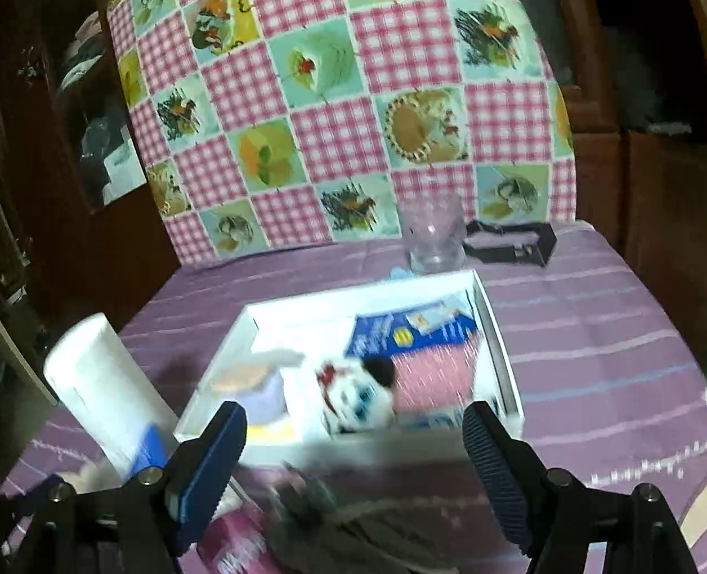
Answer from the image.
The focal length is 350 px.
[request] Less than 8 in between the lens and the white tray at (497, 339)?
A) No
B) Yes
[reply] A
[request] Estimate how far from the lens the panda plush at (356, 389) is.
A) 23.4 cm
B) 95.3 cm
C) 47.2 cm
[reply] A
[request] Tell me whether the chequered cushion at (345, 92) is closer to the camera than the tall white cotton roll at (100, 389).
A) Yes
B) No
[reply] B
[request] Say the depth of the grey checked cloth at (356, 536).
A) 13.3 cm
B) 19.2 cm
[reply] A
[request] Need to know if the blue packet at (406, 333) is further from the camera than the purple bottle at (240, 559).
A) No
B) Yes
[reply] B
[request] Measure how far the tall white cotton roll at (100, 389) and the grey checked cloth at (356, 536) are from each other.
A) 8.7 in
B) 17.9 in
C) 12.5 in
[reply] A
